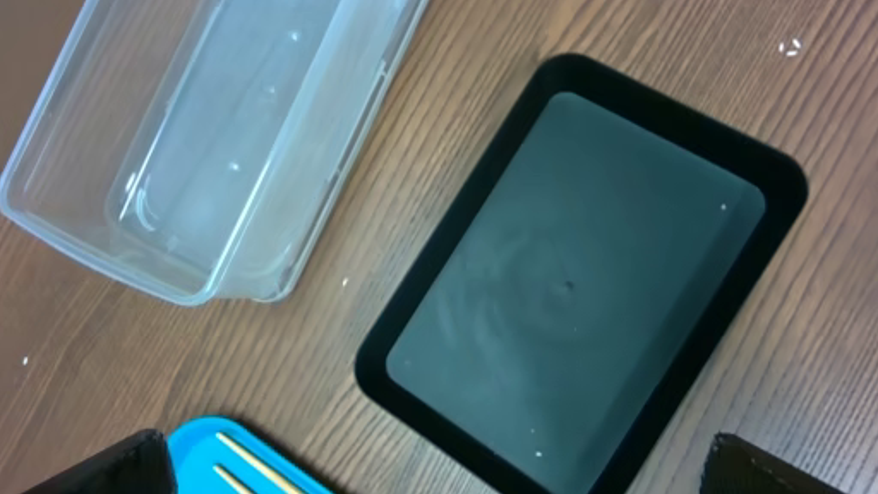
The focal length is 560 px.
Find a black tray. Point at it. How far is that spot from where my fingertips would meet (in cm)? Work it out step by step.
Where the fingertips would meet: pixel (432, 462), depth ≈ 9.5 cm
Black tray: pixel (578, 295), depth ≈ 38.5 cm
Ahead = object depth - fingertip depth = 38.5 - 9.5 = 29.0 cm
Right of the fingertips ≈ 10.0 cm
Down from the fingertips ≈ -0.9 cm
Straight-line distance = √(ahead² + right² + down²) = √(29.0² + 10.0² + (-0.9)²) = 30.7 cm
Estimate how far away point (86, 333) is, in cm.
46.5
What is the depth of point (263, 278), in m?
0.401
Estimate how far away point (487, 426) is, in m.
0.386
